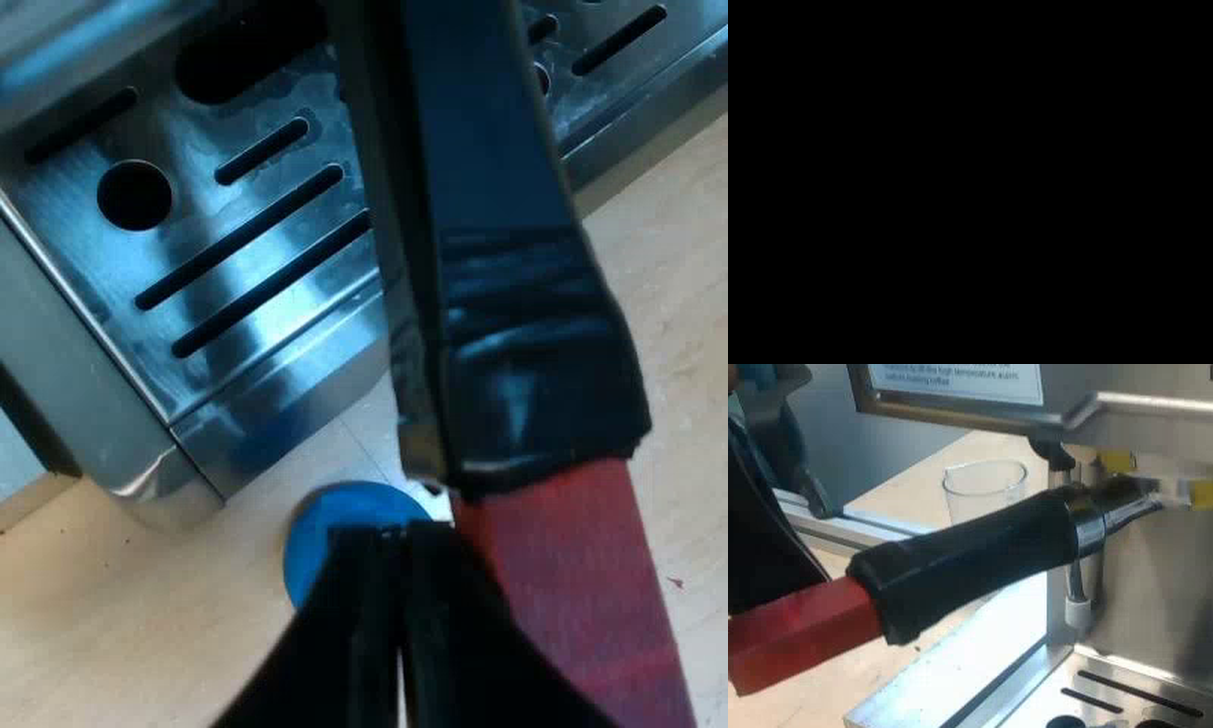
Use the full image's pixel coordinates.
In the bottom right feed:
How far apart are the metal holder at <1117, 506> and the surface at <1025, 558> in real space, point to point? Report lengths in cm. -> ~4.3 cm
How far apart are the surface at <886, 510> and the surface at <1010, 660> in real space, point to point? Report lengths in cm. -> ~33.8 cm
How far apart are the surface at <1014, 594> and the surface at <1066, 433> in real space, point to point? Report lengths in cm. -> ~26.7 cm
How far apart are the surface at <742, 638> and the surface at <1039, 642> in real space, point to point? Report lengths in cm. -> ~24.6 cm
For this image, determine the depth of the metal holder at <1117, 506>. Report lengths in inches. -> About 12.4 in.
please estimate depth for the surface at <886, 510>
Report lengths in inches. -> The camera is 30.0 in from the surface at <886, 510>.
